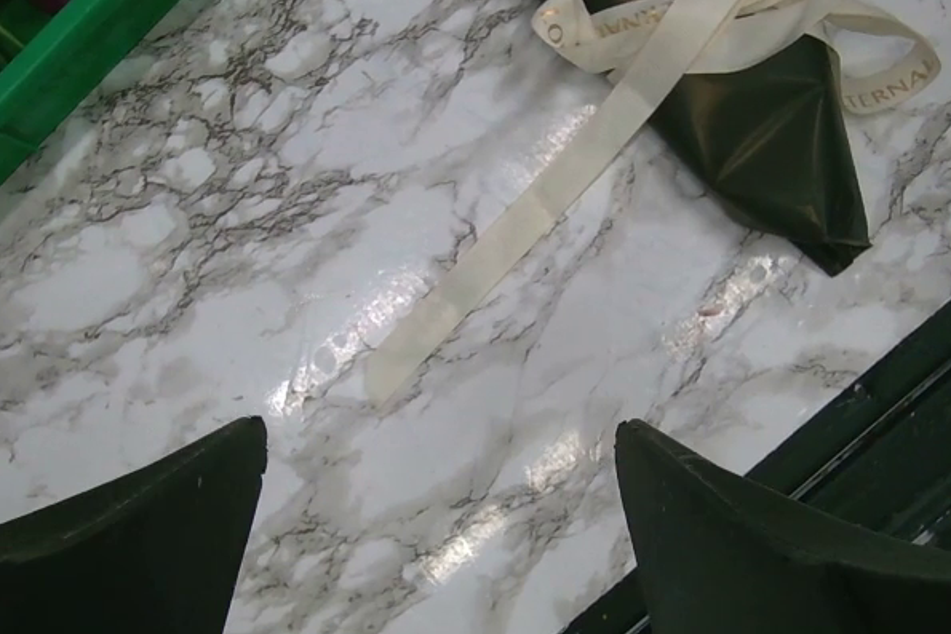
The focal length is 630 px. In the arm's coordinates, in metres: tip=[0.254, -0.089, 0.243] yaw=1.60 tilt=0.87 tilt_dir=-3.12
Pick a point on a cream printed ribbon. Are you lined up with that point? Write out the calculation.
Cream printed ribbon: pixel (724, 24)
Spot straight below the gripper: (454, 381)
Gap right in the image: about 0.139 m
Gap up in the image: about 0.182 m
Image right, in the arm's axes = (cos(yaw), sin(yaw)) = (cos(1.60), sin(1.60)) = (-0.029, 1.000)
Image up, in the arm's axes = (-sin(yaw), cos(yaw)) = (-1.000, -0.029)
Move = gap right * image right + gap up * image up = 0.139 * (-0.029, 1.000) + 0.182 * (-1.000, -0.029) = (-0.186, 0.134) m
Goal = tip + move = (0.254, -0.089) + (-0.186, 0.134) = (0.068, 0.045) m
Distance to move = sqrt((-0.186)^2 + 0.134^2) = 0.229 m
Lined up (within 0.02 m)? 0.229 >= 0.02, so no
